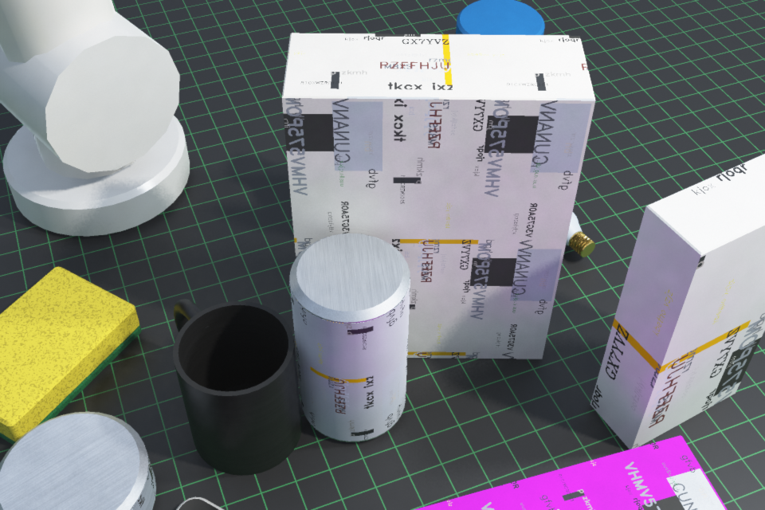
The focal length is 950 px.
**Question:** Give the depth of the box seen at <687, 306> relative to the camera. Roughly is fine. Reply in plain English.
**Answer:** It's roughly 19 in from the lens.

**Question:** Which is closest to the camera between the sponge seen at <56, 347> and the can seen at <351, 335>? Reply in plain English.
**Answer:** The can is in front.

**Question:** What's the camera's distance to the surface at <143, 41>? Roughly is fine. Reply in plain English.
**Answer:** Approximately 25 in.

